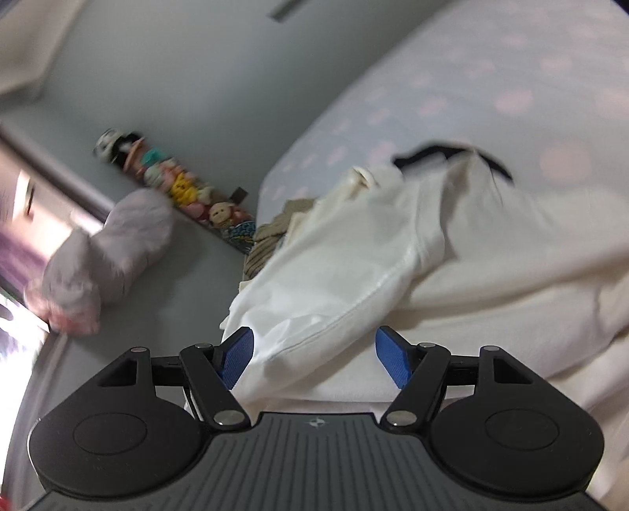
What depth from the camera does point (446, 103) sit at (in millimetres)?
459

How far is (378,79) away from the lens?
0.84 metres

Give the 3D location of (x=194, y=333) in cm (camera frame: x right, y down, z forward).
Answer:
(-62.0, 37.8, 136.6)

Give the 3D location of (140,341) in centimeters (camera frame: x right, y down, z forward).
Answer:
(-78.1, 36.6, 108.9)

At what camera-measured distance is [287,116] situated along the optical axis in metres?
1.73

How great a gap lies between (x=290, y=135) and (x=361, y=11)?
3.241 feet

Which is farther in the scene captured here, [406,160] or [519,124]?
[406,160]

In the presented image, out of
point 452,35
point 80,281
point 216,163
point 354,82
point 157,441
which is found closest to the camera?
point 157,441

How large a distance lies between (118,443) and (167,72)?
6.897 ft

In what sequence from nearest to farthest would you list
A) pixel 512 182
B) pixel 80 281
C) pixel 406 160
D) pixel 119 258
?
pixel 512 182 → pixel 406 160 → pixel 80 281 → pixel 119 258

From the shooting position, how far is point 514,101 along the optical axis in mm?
320

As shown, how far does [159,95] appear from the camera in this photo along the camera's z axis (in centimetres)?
151.8

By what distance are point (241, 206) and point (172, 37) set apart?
4.483 ft

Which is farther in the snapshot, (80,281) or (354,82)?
(354,82)

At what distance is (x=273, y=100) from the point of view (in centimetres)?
166.2

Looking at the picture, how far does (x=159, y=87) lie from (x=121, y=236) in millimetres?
1066

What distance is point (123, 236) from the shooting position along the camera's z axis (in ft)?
4.06

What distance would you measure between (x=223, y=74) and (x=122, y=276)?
4.443 ft

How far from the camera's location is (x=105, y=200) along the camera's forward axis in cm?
142.2

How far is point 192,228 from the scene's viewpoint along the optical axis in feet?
6.16

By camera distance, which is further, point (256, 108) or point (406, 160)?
point (256, 108)

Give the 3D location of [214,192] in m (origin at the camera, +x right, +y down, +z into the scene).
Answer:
(-0.718, -0.469, 1.941)

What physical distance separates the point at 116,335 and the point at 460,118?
137.3 centimetres
